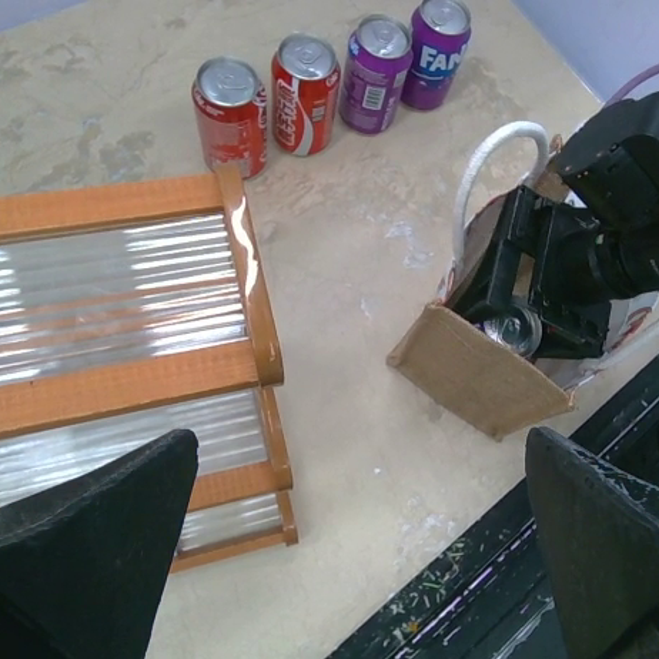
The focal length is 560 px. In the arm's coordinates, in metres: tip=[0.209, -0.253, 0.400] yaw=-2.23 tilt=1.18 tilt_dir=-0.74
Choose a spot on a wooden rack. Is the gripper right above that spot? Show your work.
Wooden rack: at (100, 285)
Spot straight below the gripper: (300, 512)
Error right in the picture ≈ -0.103 m
Error up in the picture ≈ 0.079 m
Picture right, in the arm's axes = (cos(yaw), sin(yaw)) = (cos(-2.23), sin(-2.23)) = (-0.612, -0.790)
Picture up, in the arm's axes = (-sin(yaw), cos(yaw)) = (0.790, -0.612)
Move = error right · picture right + error up · picture up = -0.103 · (-0.612, -0.790) + 0.079 · (0.790, -0.612) = (0.125, 0.033) m
Goal = tip + move = (0.209, -0.253) + (0.125, 0.033) = (0.334, -0.220) m
Distance to move = √(0.125² + 0.033²) = 0.129 m
Lined up (within 0.02 m)? 0.129 ≥ 0.02, so no
